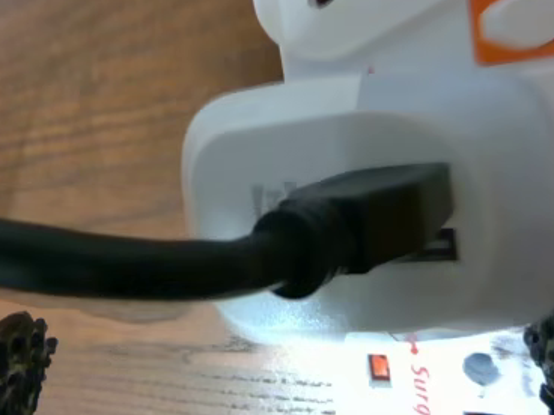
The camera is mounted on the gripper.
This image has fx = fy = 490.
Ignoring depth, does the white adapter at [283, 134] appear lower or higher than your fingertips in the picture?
higher

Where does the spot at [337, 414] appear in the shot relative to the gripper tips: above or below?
below

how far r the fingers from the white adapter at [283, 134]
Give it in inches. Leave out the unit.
1.6

